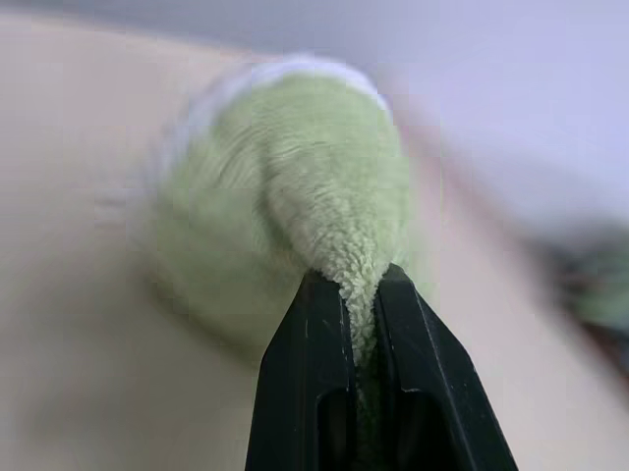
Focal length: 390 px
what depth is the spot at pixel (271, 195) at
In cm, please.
approx. 9.6 cm

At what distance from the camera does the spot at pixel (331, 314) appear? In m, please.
approx. 0.070 m

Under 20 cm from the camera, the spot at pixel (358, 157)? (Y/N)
Y

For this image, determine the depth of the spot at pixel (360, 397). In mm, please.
approx. 67 mm

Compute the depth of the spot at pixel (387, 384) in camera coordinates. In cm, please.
approx. 6.3 cm

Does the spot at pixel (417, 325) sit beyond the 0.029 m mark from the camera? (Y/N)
Y

